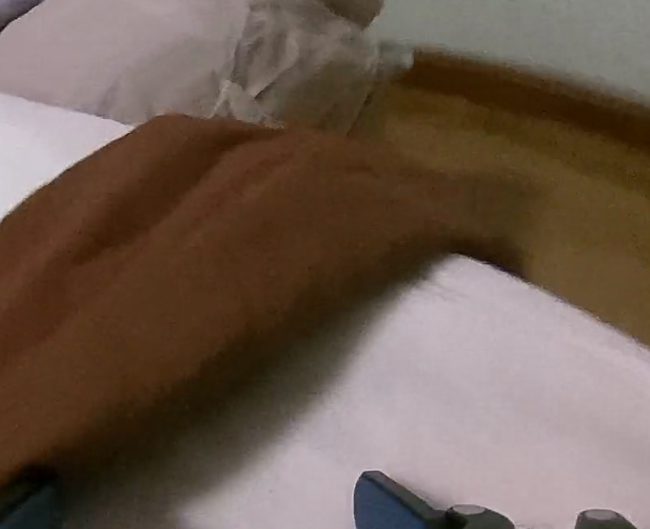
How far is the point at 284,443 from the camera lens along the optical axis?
15.8 cm

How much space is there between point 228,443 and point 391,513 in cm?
6.3

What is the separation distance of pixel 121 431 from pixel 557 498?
0.371 feet

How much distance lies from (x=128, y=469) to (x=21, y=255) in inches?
3.89

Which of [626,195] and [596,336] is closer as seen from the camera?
[596,336]

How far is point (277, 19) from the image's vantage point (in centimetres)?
38.0

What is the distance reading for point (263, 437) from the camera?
0.160 m

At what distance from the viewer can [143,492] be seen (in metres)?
0.155

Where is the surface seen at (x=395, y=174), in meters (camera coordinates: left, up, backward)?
(-0.026, 0.033, -0.222)

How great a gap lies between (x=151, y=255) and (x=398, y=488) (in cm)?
10.9

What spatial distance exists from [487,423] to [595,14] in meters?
0.778

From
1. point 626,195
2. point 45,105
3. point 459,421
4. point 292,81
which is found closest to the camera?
point 459,421

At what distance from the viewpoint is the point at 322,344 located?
176mm

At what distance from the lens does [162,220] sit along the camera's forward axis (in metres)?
0.207

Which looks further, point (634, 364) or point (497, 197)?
point (497, 197)

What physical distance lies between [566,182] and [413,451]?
78.4cm

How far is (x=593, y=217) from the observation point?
791 millimetres

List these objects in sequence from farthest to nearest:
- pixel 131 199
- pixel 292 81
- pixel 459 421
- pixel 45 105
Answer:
1. pixel 292 81
2. pixel 45 105
3. pixel 131 199
4. pixel 459 421

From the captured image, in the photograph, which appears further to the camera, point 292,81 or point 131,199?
point 292,81

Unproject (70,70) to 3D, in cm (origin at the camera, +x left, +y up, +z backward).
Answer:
(15.3, 12.6, -34.6)

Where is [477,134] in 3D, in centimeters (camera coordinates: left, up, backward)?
(-24.8, 21.0, -94.6)

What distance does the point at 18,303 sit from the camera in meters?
0.186

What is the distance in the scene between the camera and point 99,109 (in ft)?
1.031
